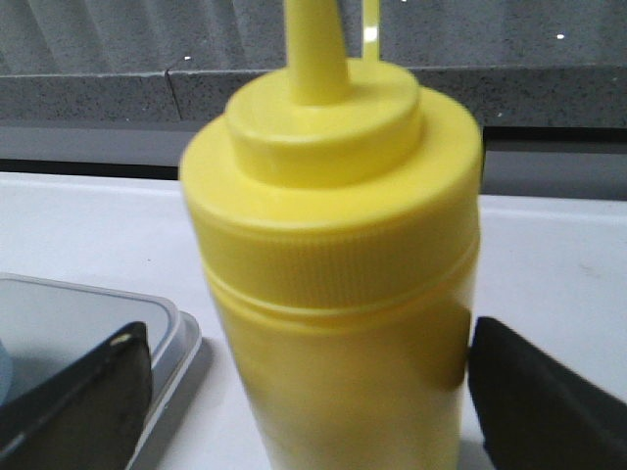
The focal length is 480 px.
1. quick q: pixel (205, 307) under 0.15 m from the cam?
No
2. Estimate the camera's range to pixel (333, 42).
Approximately 0.087 m
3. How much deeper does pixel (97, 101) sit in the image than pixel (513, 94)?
Approximately 0.086 m
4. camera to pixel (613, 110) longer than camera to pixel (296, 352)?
Yes
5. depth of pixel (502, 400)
Approximately 0.097 m
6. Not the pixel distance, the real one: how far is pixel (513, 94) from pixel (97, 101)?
Approximately 0.302 m
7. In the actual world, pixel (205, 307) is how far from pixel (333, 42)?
Approximately 0.230 m
